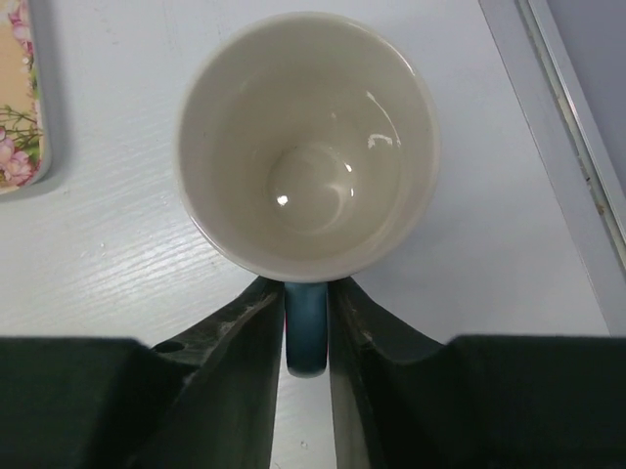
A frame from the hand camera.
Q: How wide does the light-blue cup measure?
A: Around 7.5 cm.
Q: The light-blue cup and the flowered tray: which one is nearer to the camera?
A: The light-blue cup.
